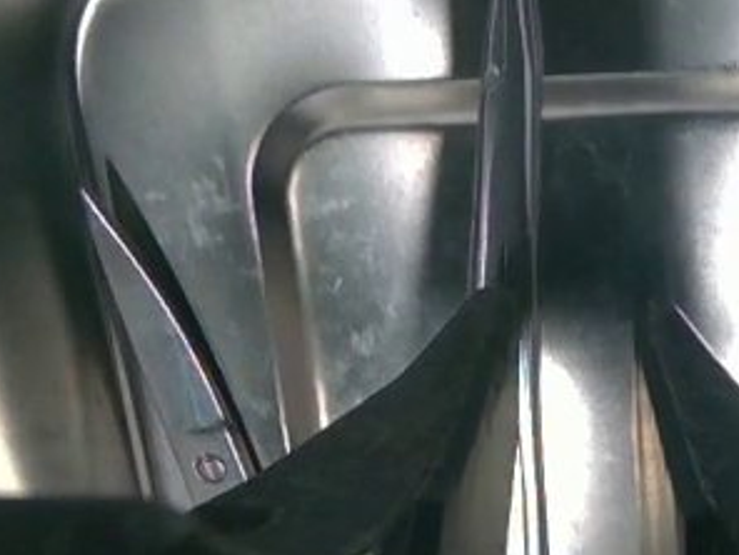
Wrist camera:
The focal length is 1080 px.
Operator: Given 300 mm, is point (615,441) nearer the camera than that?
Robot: Yep.
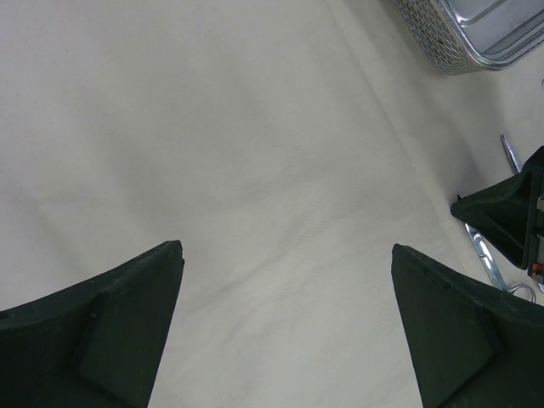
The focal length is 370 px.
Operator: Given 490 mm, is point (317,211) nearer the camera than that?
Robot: Yep.
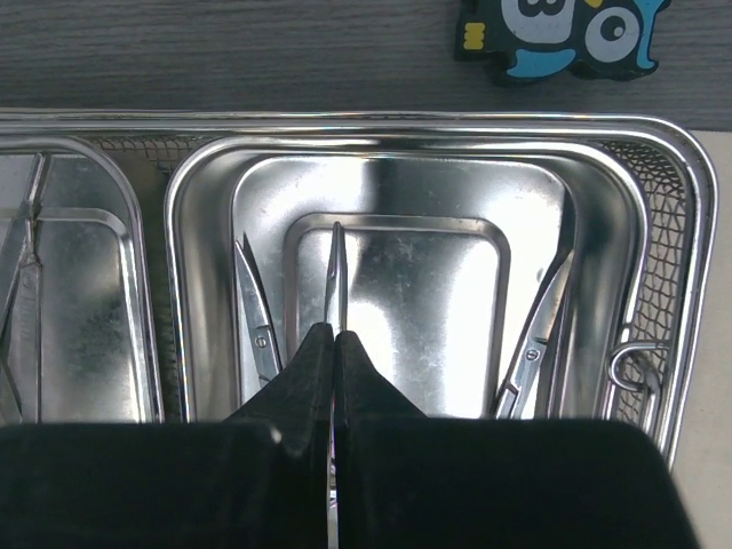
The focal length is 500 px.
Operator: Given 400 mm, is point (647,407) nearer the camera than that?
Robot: Yep.
